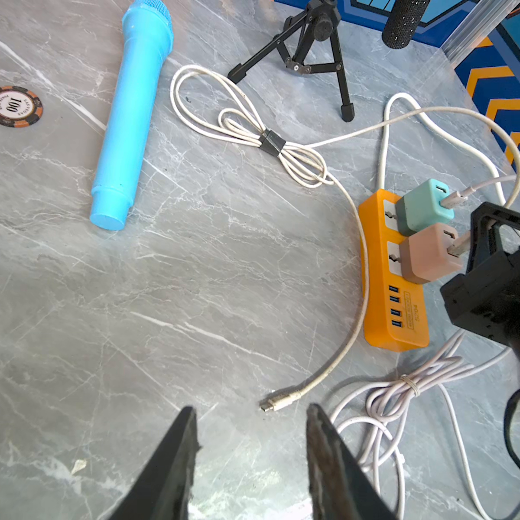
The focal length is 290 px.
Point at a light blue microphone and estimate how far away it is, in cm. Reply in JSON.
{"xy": [147, 24], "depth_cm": 27.6}
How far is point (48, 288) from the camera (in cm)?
20.6
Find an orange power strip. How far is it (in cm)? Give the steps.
Location: (396, 329)
Edge pixels: (378, 190), (399, 351)
Span in pixels = √((399 - 378)² + (351 - 190)²) = 162 px
True span ≈ 16.0 cm
Depth = focal length × true span / span in pixels = 290 × 16.0 / 162 = 28.6 cm
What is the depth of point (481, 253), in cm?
22.1
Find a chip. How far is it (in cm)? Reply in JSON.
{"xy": [12, 103], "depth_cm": 24.3}
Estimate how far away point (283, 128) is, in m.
0.353
